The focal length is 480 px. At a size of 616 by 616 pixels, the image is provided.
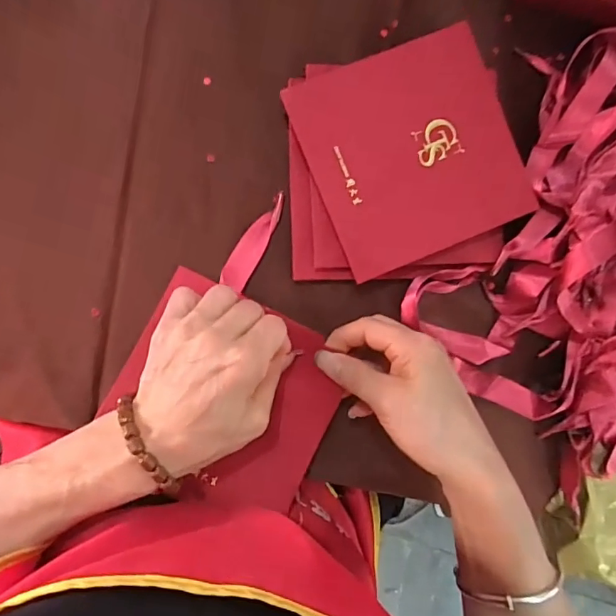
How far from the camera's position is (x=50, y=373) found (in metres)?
0.32

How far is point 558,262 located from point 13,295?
14.70 inches

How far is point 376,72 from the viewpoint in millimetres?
327

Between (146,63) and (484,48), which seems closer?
(146,63)

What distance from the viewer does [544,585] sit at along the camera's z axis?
0.880 ft

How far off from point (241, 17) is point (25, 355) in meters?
0.27

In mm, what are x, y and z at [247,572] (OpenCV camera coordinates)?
(-26, 112, 203)

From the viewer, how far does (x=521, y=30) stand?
368 millimetres

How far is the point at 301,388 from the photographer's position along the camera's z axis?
327mm

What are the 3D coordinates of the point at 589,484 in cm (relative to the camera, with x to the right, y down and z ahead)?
(22.3, 13.9, 38.2)

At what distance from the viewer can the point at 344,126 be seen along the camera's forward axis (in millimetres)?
326

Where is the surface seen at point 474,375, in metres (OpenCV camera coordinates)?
(0.123, 0.050, 0.355)

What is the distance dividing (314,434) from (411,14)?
1.038ft

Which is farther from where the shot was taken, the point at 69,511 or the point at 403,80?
the point at 403,80

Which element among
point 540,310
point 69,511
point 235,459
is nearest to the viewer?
point 69,511

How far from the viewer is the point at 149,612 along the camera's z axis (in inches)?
6.59

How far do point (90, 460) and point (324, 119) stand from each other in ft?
0.83

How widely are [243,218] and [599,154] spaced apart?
0.835ft

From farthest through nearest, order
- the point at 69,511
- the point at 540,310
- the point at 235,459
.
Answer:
the point at 540,310
the point at 235,459
the point at 69,511

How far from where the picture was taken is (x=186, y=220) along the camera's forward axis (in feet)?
1.11

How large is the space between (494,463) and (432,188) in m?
0.18

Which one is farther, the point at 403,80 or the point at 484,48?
the point at 484,48

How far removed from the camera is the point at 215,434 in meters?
0.25
